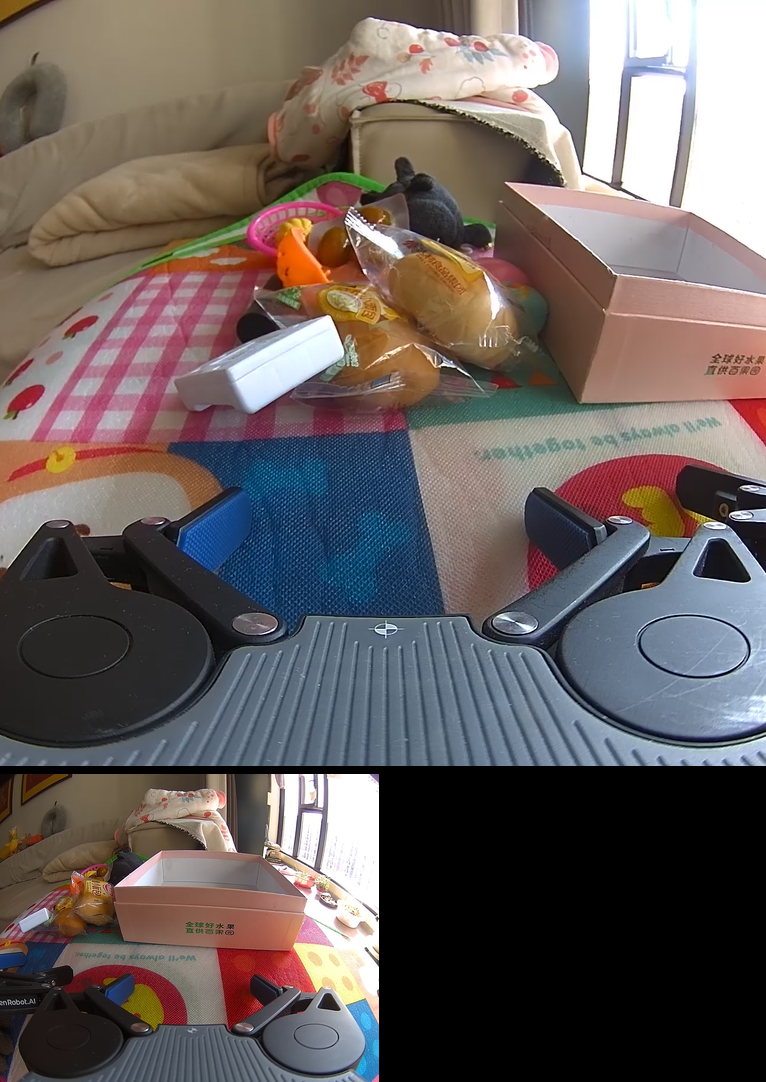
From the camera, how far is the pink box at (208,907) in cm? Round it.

About 17 centimetres

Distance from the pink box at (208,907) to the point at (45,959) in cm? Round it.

About 22 centimetres

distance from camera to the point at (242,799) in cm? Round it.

About 72 centimetres

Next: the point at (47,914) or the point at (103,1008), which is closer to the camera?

The point at (103,1008)

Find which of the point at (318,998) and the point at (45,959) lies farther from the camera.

The point at (45,959)

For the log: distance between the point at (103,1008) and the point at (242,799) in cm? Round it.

About 105 centimetres

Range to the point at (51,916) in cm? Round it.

About 19 centimetres

